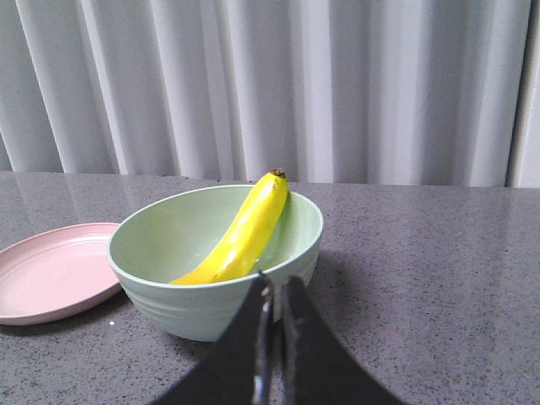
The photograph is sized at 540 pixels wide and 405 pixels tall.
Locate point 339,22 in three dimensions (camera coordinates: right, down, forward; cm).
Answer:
(9.9, -25.7, 62.4)

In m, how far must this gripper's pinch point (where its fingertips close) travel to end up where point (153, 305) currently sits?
0.227

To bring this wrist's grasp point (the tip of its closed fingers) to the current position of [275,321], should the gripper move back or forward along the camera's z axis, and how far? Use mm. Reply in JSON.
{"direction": "forward", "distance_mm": 221}

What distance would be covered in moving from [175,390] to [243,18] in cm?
66.4

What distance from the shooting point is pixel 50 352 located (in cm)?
38.2

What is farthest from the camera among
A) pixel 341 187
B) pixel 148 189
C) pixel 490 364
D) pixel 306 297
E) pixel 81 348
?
pixel 148 189

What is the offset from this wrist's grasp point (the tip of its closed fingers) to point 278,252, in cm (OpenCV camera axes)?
(0.4, 3.3, 33.5)

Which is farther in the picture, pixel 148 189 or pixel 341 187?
pixel 148 189

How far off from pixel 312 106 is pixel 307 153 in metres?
0.087

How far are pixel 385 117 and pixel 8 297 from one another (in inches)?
22.53

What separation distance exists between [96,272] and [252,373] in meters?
0.475

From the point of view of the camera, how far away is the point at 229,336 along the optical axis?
0.275 feet

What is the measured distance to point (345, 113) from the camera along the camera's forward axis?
2.232ft

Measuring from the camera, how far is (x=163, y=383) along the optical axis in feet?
1.106

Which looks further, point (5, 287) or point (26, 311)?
point (5, 287)

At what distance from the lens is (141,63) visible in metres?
0.765

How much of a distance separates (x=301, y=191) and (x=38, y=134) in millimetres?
619

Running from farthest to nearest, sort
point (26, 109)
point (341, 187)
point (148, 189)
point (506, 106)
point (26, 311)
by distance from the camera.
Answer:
1. point (26, 109)
2. point (148, 189)
3. point (341, 187)
4. point (506, 106)
5. point (26, 311)

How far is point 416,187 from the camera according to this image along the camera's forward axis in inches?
26.52

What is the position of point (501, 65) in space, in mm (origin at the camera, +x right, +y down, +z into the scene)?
(319, -179, 584)

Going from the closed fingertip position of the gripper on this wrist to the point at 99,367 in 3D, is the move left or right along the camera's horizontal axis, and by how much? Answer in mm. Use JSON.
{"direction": "left", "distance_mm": 151}

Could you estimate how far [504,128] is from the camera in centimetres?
61.8

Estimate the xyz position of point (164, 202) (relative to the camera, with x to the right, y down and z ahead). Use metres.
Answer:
(-0.118, 0.010, 0.448)

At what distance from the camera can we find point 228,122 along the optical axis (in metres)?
0.759

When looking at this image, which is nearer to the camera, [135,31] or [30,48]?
[135,31]

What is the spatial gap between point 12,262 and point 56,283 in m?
0.081

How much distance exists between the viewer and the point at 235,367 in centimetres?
7.3
